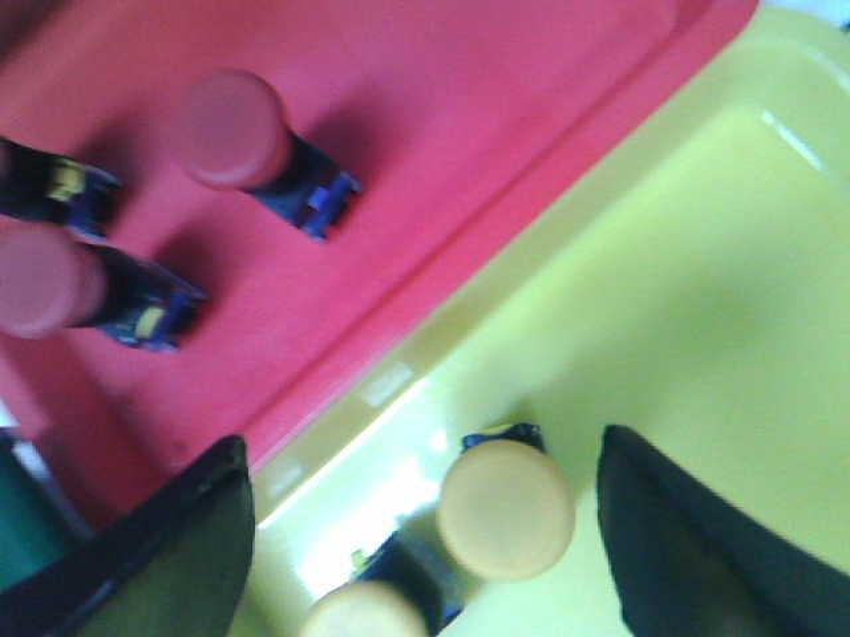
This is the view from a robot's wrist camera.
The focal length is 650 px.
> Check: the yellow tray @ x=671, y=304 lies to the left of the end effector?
no
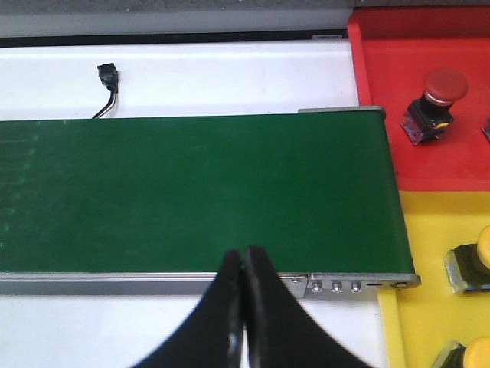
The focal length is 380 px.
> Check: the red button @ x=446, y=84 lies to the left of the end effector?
no
